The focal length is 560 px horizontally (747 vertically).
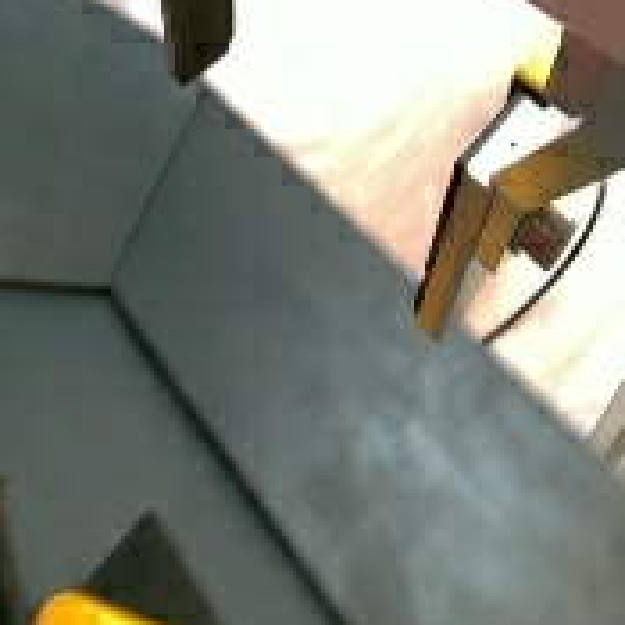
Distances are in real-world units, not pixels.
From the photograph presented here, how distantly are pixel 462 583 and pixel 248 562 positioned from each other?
0.466 ft

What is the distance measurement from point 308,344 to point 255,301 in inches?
2.21

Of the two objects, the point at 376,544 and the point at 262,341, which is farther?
the point at 262,341

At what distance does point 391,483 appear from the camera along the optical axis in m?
0.412

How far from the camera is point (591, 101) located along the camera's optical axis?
8.9 cm

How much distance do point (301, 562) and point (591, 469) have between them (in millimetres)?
217

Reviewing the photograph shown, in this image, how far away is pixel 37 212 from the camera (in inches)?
16.77

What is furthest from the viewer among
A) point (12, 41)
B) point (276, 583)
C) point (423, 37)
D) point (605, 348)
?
point (423, 37)

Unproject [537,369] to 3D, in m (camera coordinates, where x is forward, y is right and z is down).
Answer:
(0.538, 0.209, 0.040)

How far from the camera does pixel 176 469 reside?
39.0 centimetres

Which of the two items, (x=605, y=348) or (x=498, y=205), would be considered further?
(x=605, y=348)

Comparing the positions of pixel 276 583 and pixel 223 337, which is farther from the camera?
pixel 223 337

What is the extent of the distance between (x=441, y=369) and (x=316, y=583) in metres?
0.161

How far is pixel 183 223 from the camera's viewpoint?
52.0 cm

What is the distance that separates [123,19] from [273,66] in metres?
0.197

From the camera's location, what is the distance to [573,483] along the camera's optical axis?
418 mm

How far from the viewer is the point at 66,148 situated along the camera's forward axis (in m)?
0.451

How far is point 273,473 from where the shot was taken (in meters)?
0.413

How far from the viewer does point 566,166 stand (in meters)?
0.095

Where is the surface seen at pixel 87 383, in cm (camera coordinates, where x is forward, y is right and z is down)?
(39.3, -16.2, 3.9)

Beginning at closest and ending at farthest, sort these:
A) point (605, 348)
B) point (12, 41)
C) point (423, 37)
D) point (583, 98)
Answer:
point (583, 98) → point (12, 41) → point (605, 348) → point (423, 37)

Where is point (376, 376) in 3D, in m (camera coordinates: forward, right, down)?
(0.452, 0.050, 0.038)

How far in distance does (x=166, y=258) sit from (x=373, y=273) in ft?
0.612
